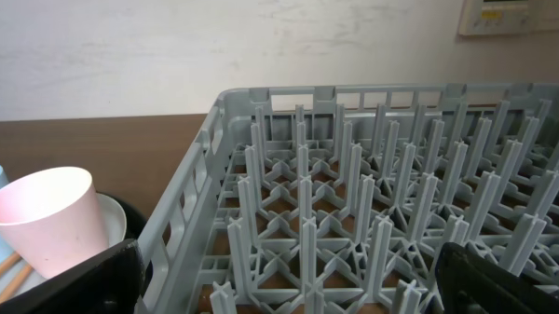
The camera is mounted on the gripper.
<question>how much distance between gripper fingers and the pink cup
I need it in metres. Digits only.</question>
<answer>0.297</answer>
